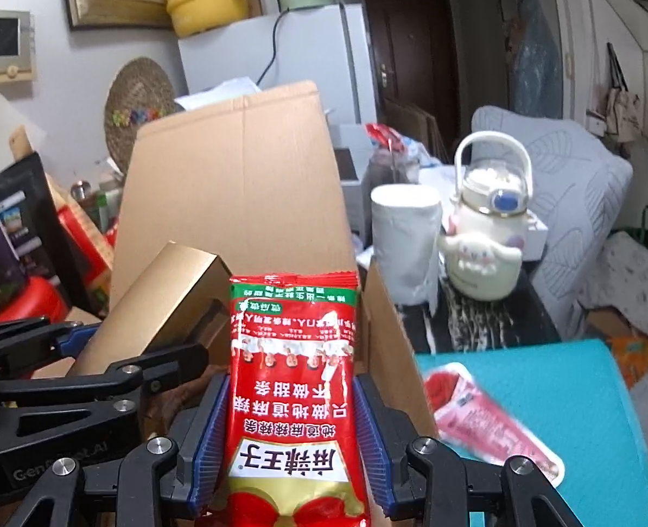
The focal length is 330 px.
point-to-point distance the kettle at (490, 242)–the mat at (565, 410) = 18 centimeters
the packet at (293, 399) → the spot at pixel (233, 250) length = 19 centimeters
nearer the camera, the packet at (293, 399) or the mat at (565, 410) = The packet
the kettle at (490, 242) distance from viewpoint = 32 centimeters
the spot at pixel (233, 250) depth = 27 centimeters
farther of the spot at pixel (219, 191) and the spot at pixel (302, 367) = The spot at pixel (219, 191)
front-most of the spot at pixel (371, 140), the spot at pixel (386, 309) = The spot at pixel (386, 309)
